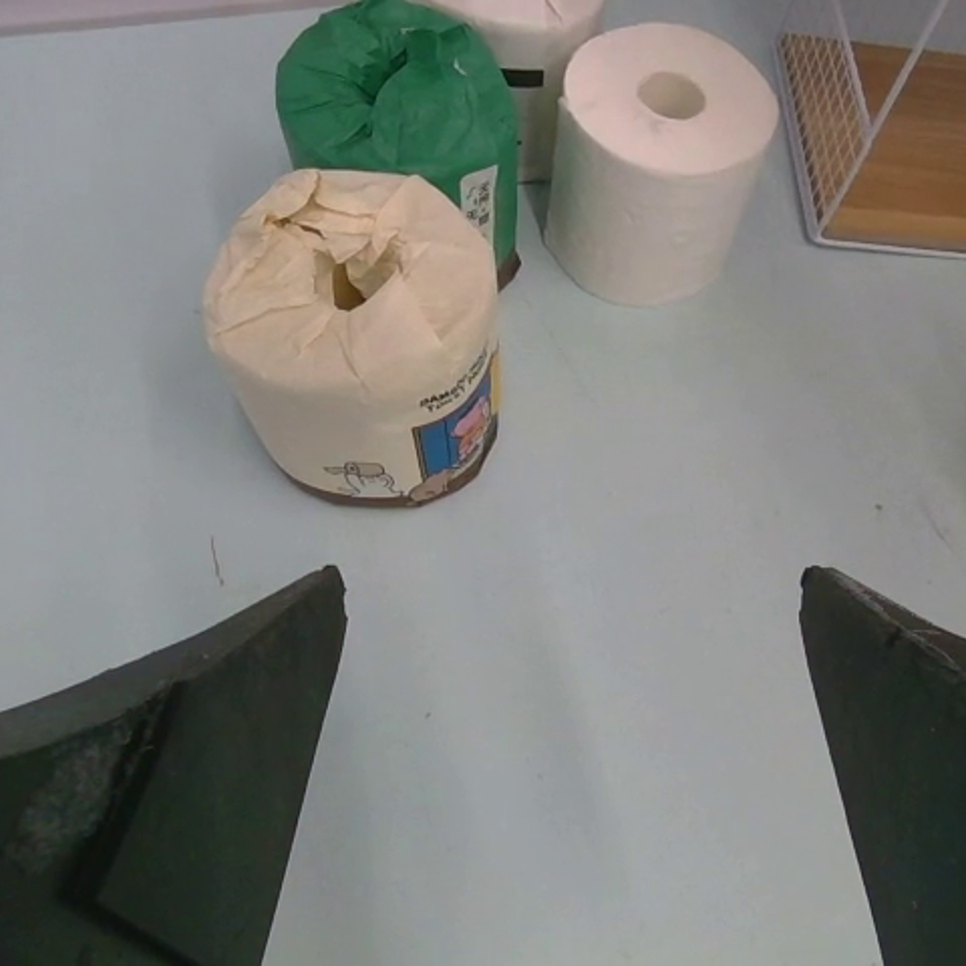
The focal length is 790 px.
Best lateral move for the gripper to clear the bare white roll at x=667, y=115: left.
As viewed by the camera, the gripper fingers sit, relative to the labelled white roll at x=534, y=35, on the right.
